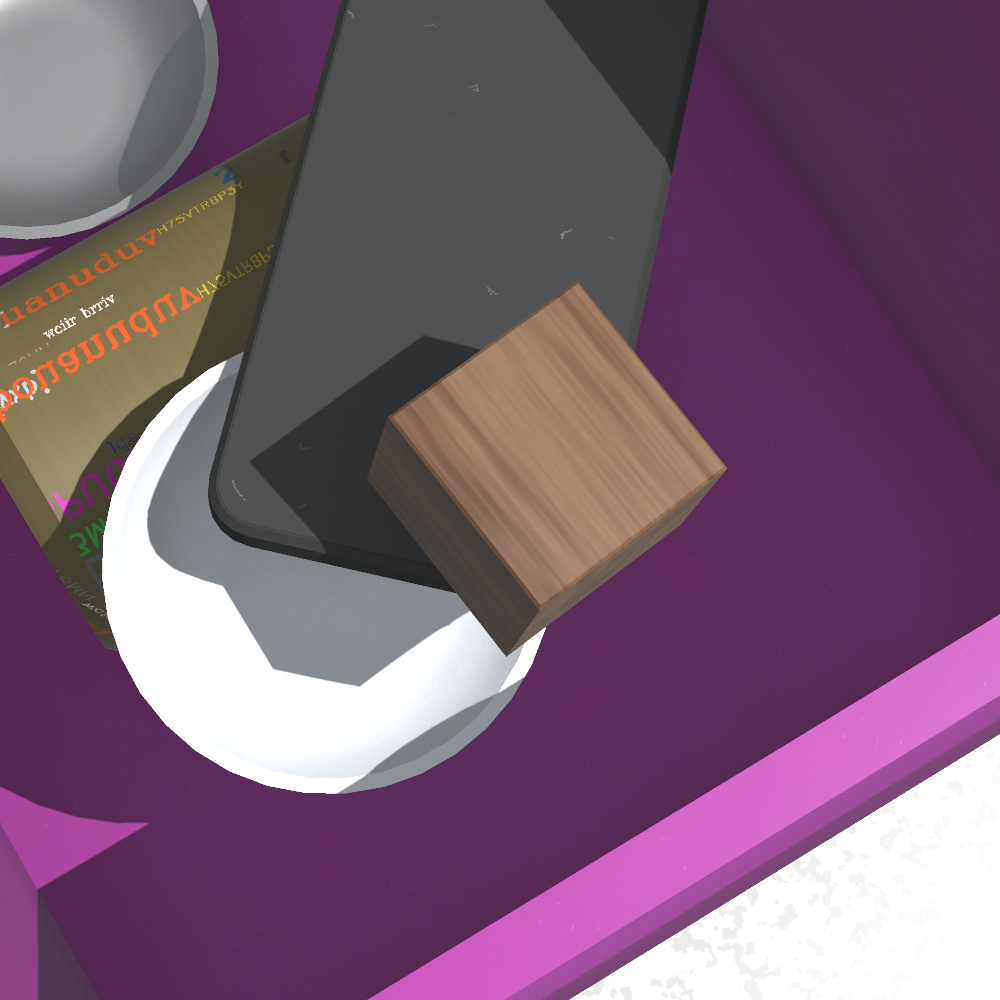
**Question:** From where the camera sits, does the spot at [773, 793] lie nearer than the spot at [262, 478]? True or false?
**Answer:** True.

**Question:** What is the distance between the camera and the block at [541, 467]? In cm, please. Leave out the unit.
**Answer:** 46.0

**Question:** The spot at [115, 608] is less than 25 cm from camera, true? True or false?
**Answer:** False.

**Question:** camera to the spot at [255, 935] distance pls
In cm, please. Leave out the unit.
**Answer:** 59.6

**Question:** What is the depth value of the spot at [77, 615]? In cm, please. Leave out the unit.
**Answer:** 61.3

